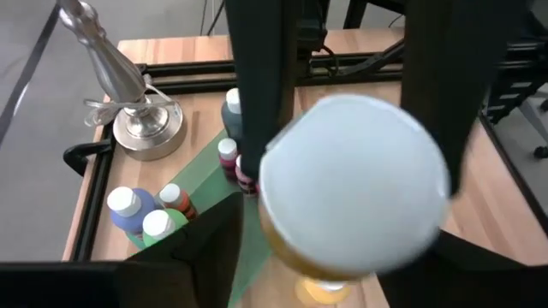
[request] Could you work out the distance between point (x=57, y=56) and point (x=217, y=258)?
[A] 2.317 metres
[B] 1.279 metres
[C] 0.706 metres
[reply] [A] 2.317 metres
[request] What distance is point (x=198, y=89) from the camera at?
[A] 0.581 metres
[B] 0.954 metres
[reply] [A] 0.581 metres
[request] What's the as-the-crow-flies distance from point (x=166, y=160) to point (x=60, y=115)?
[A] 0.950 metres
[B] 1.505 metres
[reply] [B] 1.505 metres
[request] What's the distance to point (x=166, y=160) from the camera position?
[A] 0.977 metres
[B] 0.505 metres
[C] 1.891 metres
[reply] [B] 0.505 metres
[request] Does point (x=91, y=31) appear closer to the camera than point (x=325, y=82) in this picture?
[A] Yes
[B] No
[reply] [A] Yes
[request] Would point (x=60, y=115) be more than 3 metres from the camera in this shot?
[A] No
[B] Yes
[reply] [A] No
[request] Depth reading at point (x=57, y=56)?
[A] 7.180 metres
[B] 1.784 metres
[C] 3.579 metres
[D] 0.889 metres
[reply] [B] 1.784 metres
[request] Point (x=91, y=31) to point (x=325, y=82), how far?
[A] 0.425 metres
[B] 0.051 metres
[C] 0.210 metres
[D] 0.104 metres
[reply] [A] 0.425 metres
